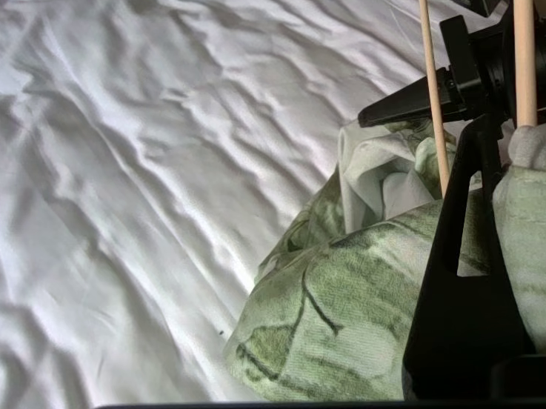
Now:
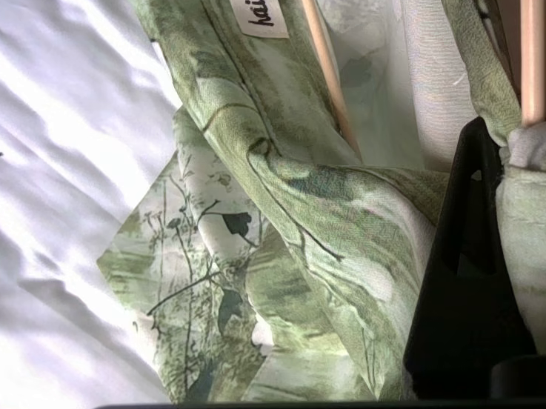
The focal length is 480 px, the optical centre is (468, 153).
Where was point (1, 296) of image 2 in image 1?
out of view
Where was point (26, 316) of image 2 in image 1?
out of view
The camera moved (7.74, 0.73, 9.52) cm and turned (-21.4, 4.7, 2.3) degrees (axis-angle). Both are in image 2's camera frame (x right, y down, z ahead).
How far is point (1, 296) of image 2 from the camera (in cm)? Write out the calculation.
Match in image 1: out of view, so can't triangulate
Depth by eye: about 27.4 cm
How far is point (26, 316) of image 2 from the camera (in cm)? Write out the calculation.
Match in image 1: out of view, so can't triangulate
Depth by eye: about 28.0 cm
